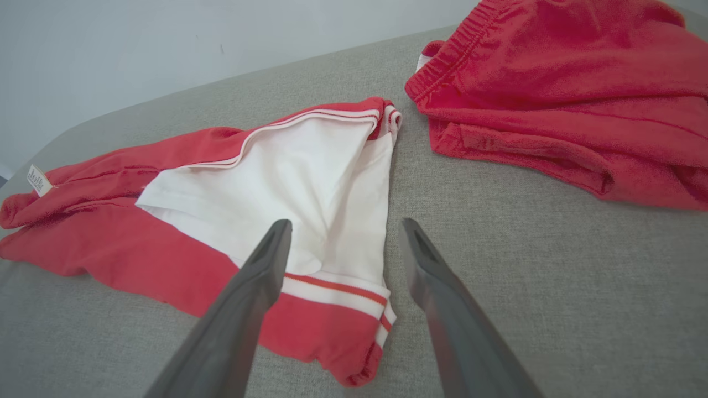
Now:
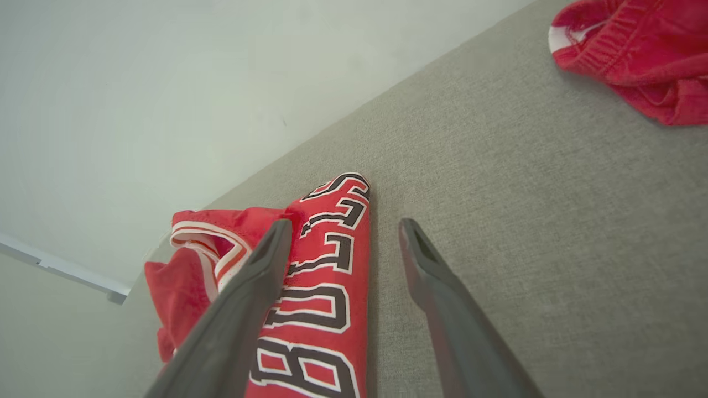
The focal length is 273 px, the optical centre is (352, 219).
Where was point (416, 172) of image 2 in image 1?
hidden
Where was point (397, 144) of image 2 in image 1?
[288, 107]
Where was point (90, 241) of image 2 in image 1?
out of view
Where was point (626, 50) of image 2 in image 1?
[430, 90]
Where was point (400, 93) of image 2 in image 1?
[315, 63]
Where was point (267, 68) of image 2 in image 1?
out of view
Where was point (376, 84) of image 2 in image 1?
[317, 43]
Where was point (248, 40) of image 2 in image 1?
out of view
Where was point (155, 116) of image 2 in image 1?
out of view
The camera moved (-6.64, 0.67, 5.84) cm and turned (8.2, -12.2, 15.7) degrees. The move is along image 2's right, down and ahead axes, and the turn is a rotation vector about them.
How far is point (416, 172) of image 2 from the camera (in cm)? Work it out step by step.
Same point in image 1: hidden, so can't triangulate
Estimated depth ≈ 20.2 cm
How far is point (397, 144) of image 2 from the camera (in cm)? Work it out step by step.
Same point in image 1: (288, 107)
Lens distortion: small
With the camera's turn undone = (288, 107) rotated by (-8.2, 12.2, -15.7) degrees = (328, 165)
Disparity in x = 328 − 397 = -69 px
Pixels from centre = 328 − 352 = -24 px
Depth = (focal length × move right − pixels from centre × move ahead) ÷ disparity = (273 × (-6.64) − (-24) × 5.84) ÷ (-69) = (-1812.72 − (-140.16)) ÷ (-69) = -1672.56 ÷ (-69) = 24.2 cm
